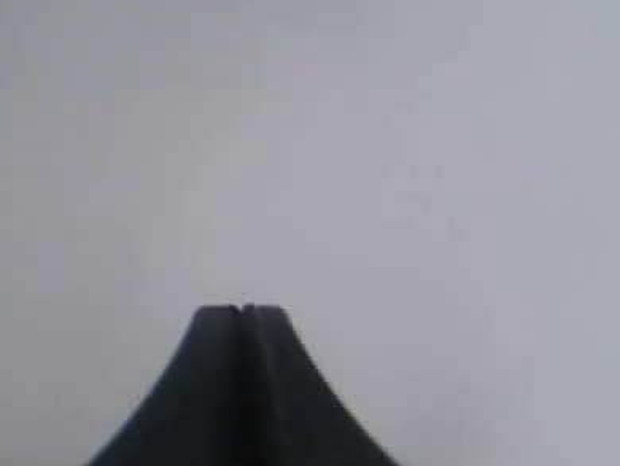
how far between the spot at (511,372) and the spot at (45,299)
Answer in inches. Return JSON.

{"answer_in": 15}

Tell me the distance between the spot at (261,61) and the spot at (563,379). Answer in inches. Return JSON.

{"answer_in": 14}

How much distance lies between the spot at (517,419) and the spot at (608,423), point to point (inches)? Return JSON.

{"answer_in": 3}

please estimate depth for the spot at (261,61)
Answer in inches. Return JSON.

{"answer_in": 23}

